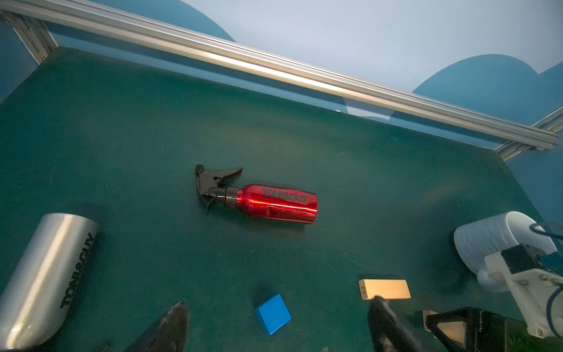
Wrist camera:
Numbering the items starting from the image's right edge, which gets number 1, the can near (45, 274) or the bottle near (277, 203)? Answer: the bottle
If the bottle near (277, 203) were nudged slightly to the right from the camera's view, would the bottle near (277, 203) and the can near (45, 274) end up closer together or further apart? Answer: further apart
